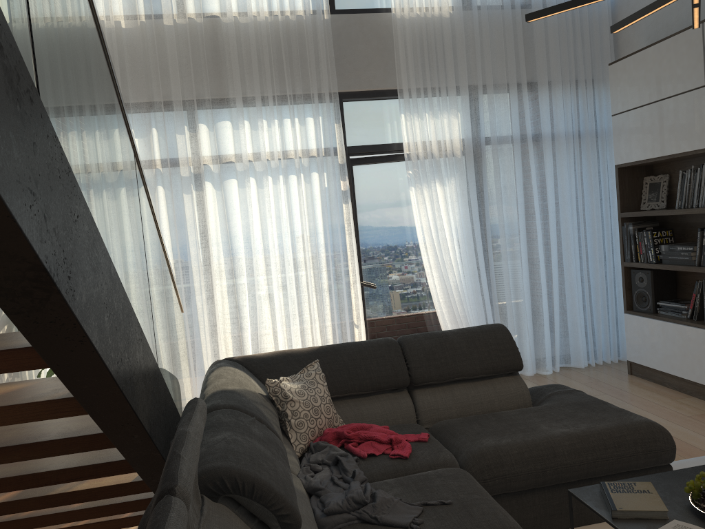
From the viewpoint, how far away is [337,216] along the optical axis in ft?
15.7

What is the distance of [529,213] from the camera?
5.13 metres

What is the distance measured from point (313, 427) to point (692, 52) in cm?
336

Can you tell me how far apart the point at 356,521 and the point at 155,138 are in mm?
3471

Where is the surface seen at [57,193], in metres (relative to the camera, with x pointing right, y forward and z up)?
(-0.49, 1.01, 0.12)

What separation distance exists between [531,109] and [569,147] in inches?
18.0

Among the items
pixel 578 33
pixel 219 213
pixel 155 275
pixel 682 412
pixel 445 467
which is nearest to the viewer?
pixel 155 275

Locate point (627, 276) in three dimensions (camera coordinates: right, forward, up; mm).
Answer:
(2207, 4900, -97)

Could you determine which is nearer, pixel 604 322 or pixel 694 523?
pixel 694 523

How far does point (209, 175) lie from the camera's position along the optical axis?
4.70 meters

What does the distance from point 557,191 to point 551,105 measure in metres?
0.73

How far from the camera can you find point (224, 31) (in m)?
4.58

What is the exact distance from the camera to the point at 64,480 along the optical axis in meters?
2.02

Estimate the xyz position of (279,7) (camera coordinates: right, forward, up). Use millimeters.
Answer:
(-552, 4637, 1953)

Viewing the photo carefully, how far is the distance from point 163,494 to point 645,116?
4.42 metres

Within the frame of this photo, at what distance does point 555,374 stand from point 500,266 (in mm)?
1028

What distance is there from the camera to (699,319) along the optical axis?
14.0ft

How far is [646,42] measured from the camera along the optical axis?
4.85 m

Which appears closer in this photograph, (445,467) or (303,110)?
(445,467)

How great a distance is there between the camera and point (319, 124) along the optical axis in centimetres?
475

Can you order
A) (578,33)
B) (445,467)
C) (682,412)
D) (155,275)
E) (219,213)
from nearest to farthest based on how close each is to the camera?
(155,275)
(445,467)
(682,412)
(219,213)
(578,33)

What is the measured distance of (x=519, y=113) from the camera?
16.8 ft

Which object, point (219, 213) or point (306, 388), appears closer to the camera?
point (306, 388)
